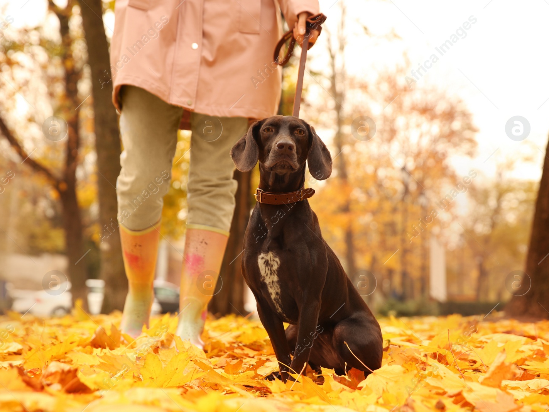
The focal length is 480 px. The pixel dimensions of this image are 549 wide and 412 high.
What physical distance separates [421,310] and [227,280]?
11.7 metres

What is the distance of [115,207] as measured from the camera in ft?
22.9

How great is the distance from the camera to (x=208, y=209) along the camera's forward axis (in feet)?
9.69

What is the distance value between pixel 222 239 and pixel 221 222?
0.35ft

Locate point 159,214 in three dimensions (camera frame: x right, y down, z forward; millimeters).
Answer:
(-717, 50, 3013)

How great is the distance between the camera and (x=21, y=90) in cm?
1284

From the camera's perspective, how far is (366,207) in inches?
877

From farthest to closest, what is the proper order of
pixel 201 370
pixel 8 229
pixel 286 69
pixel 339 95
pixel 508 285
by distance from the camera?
pixel 8 229 → pixel 339 95 → pixel 286 69 → pixel 508 285 → pixel 201 370

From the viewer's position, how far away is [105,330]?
9.42ft

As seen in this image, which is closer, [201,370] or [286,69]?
[201,370]

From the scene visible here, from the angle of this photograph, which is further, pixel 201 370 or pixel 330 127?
pixel 330 127

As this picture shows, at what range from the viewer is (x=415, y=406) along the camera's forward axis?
1433 millimetres

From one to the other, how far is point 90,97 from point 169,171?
39.5 ft

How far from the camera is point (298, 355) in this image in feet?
7.05

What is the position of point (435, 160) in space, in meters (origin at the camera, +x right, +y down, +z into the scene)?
(7.51, -2.13, 22.27)

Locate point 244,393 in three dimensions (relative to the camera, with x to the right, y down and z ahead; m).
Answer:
(-0.11, 0.66, 1.70)

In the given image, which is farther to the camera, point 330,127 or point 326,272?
point 330,127

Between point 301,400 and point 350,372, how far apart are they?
561mm

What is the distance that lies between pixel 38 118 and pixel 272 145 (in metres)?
17.8

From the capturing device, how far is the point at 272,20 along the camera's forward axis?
9.79 ft

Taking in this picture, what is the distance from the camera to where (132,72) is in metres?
2.67

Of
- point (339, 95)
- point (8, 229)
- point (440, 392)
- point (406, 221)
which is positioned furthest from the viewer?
point (8, 229)

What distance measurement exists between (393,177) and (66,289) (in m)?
15.6
